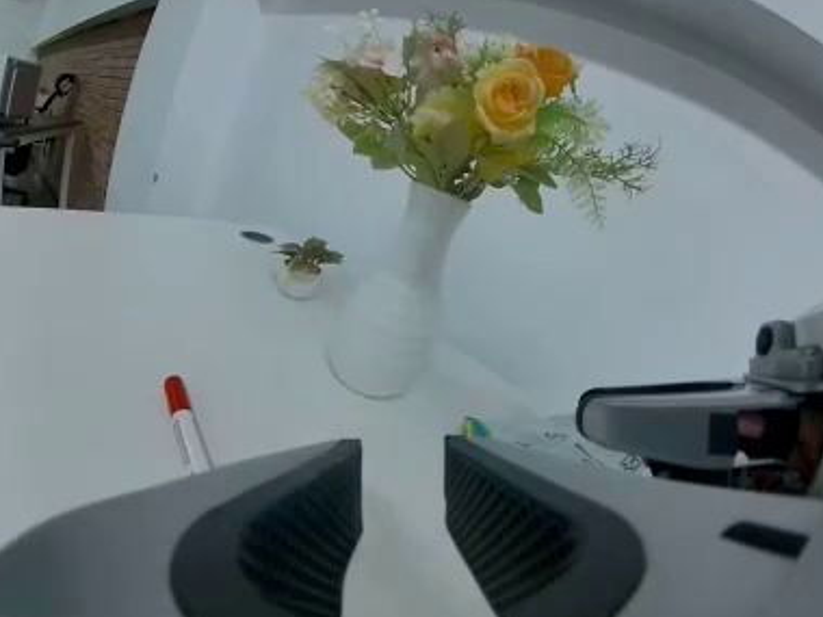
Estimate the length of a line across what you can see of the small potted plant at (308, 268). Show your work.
Real size ~ 8.1 cm
Edges: (308, 239), (308, 297)
Size in the image = 297 - 239 = 58 px
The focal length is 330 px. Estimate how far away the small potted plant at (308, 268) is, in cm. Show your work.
Depth = focal length * real size / size in the image = 330 * 8.1 / 58 = 46.1 cm
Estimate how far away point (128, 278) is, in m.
0.322
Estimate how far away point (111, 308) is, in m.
0.263
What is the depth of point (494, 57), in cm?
21.5
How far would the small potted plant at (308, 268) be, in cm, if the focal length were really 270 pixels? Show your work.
Depth = focal length * real size / size in the image = 270 * 8.1 / 58 = 37.7 cm
